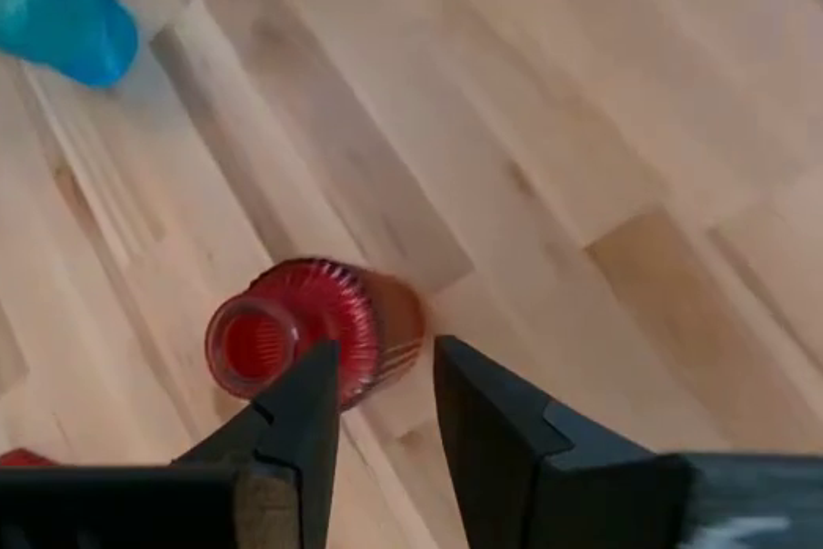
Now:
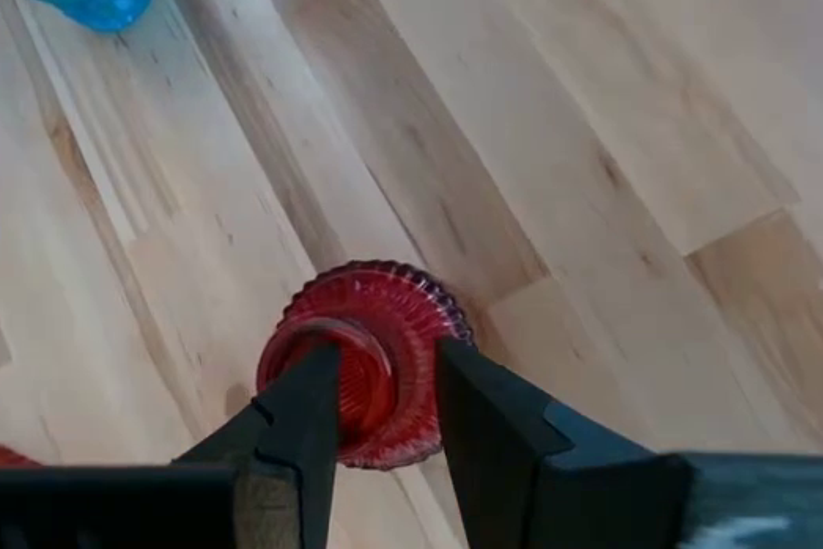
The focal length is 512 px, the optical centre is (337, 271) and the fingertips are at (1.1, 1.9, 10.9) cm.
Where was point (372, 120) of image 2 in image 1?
[321, 148]
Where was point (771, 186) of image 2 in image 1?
[649, 182]
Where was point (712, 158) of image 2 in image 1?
[599, 162]
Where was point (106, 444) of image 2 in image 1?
[113, 446]
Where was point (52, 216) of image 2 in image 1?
[57, 245]
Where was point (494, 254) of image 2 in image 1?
[429, 255]
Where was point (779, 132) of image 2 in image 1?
[652, 138]
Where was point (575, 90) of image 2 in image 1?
[485, 111]
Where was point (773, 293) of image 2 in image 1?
[656, 275]
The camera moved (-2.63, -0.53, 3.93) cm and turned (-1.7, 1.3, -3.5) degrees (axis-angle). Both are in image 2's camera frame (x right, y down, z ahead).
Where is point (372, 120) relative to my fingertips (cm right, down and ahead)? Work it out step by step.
In image 1: (321, 148)
Lens distortion: small
Corrected for the turn = (321, 148) rotated by (1.7, -1.3, 3.5) degrees = (317, 131)
Disparity in x = 317 − 372 = -55 px
Pixels from centre = 317 − 337 = -20 px
Depth = (focal length × move right − pixels from centre × move ahead) / disparity = (512 × (-2.63) − (-20) × 3.93) / (-55) = (-1346.56 − (-78.6)) / (-55) = -1267.96 / (-55) = 23.1 cm
Right of the camera = (x − centre x) × depth / focal length = (372 − 337) × 23.1 / 512 = 1.6 cm
Down from the camera = (y − centre y) × depth / focal length = (120 − 271) × 23.1 / 512 = -6.8 cm
From the fingertips = (right, down, depth) − fingertips = (1.6, -6.8, 23.1) − (1.1, 1.9, 10.9) = (0.5, -8.7, 12.2) cm
Is that point where the fingertips would close? no
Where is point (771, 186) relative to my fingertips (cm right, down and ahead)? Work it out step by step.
In image 1: (649, 182)
Lens distortion: small
Corrected for the turn = (649, 182) rotated by (1.7, -1.3, 3.5) degrees = (640, 186)
Disparity in x = 640 − 771 = -131 px
Pixels from centre = 640 − 337 = 303 px
Depth = (focal length × move right − pixels from centre × move ahead) / disparity = (512 × (-2.63) − 303 × 3.93) / (-131) = (-1346.56 − 1190.79) / (-131) = -2537.35 / (-131) = 19.4 cm
Right of the camera ≈ 16.7 cm
Down from the camera ≈ -3.3 cm
From the fingertips = (right, down, depth) − fingertips = (16.7, -3.3, 19.4) − (1.1, 1.9, 10.9) = (15.6, -5.2, 8.5) cm
Is that point where the fingertips would close? no
